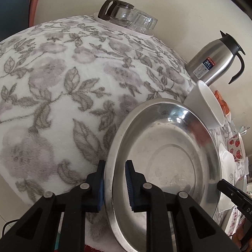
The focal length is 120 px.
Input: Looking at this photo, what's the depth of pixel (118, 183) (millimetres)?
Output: Maybe 116 millimetres.
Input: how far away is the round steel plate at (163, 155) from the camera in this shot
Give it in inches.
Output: Estimated at 6 inches.
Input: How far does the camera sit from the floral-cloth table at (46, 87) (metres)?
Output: Around 0.13 metres.
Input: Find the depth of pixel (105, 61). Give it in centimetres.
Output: Looks like 20 centimetres.
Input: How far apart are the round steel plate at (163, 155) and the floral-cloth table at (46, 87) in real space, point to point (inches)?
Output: Estimated: 7 inches.
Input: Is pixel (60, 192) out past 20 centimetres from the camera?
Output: no
